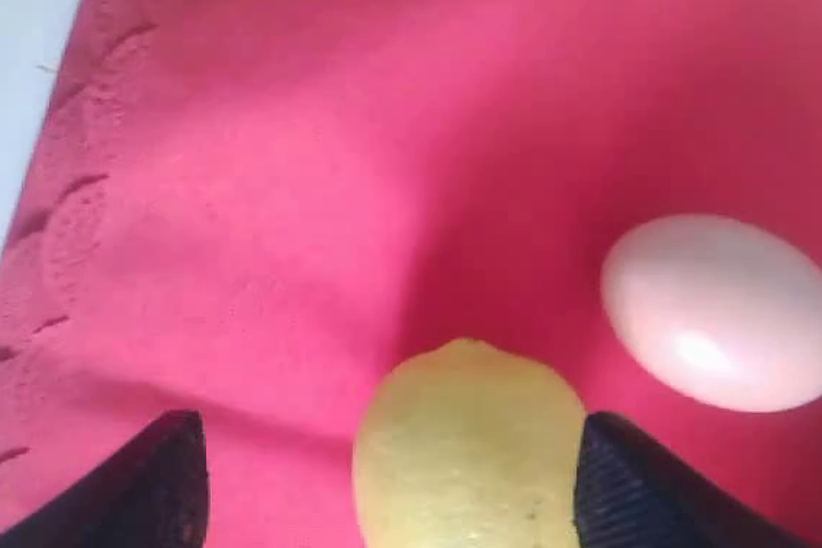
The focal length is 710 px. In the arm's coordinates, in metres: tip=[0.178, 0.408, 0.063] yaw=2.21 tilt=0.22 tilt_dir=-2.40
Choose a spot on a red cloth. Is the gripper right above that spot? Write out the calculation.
Red cloth: at (328, 160)
Going straight down, the gripper lands at: (397, 389)
Offset right in the image ≈ -0.018 m
Offset up in the image ≈ 0.050 m
Image right, in the arm's axes = (cos(yaw), sin(yaw)) = (cos(2.21), sin(2.21)) = (-0.597, 0.803)
Image up, in the arm's axes = (-sin(yaw), cos(yaw)) = (-0.803, -0.597)
Move = offset right * image right + offset up * image up = -0.018 * (-0.597, 0.803) + 0.050 * (-0.803, -0.597) = (-0.029, -0.044) m
Goal = tip + move = (0.178, 0.408) + (-0.029, -0.044) = (0.149, 0.364) m
Distance to move = sqrt((-0.029)^2 + (-0.044)^2) = 0.053 m
Lined up (within 0.02 m)? 0.053 >= 0.02, so no
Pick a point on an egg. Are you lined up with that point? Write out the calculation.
Egg: at (726, 313)
Going straight down, the gripper lands at: (397, 389)
Offset right in the image ≈ 0.072 m
Offset up in the image ≈ 0.019 m
Image right, in the arm's axes = (cos(yaw), sin(yaw)) = (cos(2.21), sin(2.21)) = (-0.597, 0.803)
Image up, in the arm's axes = (-sin(yaw), cos(yaw)) = (-0.803, -0.597)
Move = offset right * image right + offset up * image up = 0.072 * (-0.597, 0.803) + 0.019 * (-0.803, -0.597) = (-0.058, 0.046) m
Goal = tip + move = (0.178, 0.408) + (-0.058, 0.046) = (0.120, 0.454) m
Distance to move = sqrt((-0.058)^2 + 0.046^2) = 0.074 m
Lined up (within 0.02 m)? 0.074 >= 0.02, so no
